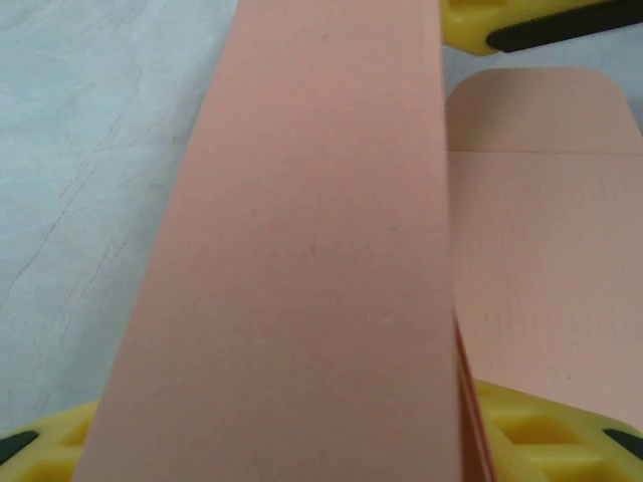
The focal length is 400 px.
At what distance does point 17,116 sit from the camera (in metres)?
0.210

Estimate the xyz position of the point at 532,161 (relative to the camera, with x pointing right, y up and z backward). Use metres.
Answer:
(0.102, 0.038, -0.183)

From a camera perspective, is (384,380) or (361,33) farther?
(361,33)

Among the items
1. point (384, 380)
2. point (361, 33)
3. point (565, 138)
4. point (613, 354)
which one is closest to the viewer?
point (384, 380)

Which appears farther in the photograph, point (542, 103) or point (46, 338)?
point (542, 103)

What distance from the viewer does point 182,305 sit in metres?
0.061

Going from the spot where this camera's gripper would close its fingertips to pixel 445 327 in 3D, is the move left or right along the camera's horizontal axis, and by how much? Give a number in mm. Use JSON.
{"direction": "right", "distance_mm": 17}

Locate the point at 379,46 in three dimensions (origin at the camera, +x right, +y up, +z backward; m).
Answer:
(0.013, 0.041, -0.082)

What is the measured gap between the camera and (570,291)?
15.4 cm

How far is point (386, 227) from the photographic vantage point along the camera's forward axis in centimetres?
6.3

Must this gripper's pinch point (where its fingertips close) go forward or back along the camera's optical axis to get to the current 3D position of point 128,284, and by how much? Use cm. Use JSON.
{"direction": "forward", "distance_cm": 6.8}

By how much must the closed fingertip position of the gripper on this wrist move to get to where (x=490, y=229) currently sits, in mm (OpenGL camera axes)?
(74, 41, -75)

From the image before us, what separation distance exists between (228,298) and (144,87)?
0.199m

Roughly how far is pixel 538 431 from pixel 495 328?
84 mm

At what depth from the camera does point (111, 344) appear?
5.86 inches

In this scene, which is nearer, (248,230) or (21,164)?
(248,230)

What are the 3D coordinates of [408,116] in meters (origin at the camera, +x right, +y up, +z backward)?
(0.017, 0.023, -0.072)

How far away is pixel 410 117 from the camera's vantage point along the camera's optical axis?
2.84 inches

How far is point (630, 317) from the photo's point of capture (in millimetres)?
147

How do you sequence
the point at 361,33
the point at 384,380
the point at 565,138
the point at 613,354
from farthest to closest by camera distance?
the point at 565,138 → the point at 613,354 → the point at 361,33 → the point at 384,380

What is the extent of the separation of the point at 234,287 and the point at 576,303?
0.146m

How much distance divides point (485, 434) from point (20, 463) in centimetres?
6.8

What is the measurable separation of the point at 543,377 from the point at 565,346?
1.6cm

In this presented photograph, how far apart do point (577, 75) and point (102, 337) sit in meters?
0.257

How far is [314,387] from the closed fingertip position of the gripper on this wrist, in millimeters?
43

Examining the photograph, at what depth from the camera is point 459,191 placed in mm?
175

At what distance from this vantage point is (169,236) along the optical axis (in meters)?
0.068
